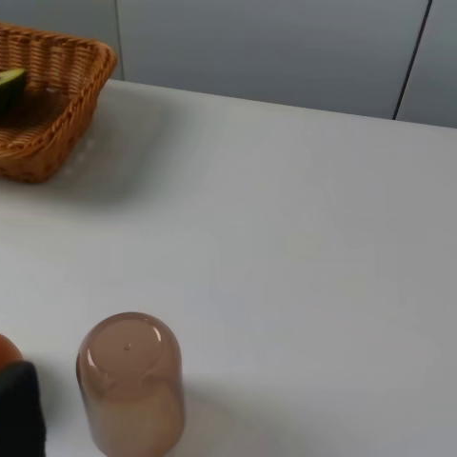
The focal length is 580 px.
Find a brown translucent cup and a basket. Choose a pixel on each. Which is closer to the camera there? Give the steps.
Brown translucent cup: pixel (129, 357), depth ≈ 34.0 cm
Basket: pixel (23, 147), depth ≈ 51.4 cm
Compare the depths: 34.0 < 51.4
Answer: brown translucent cup
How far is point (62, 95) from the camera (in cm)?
65.5
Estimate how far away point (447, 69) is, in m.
0.715
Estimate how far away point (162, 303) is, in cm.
48.8
